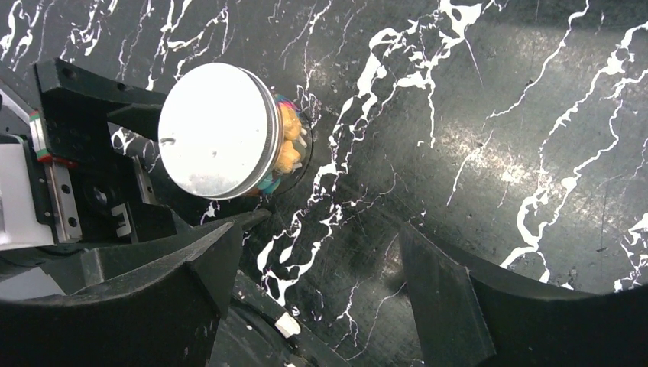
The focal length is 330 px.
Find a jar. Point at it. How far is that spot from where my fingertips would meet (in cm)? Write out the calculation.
Where the fingertips would meet: pixel (320, 229), depth ≈ 14.9 cm
Jar: pixel (234, 139), depth ≈ 19.4 cm
Forward = object depth - fingertip depth = 19.4 - 14.9 = 4.5 cm
Right of the fingertips ≈ -5.1 cm
Down from the fingertips ≈ -4.7 cm
Total distance = sqrt(forward^2 + right^2 + down^2) = sqrt(4.5^2 + (-5.1)^2 + (-4.7)^2) = 8.3 cm
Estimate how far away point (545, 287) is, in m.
0.072
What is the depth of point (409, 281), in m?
0.133
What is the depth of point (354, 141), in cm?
23.8
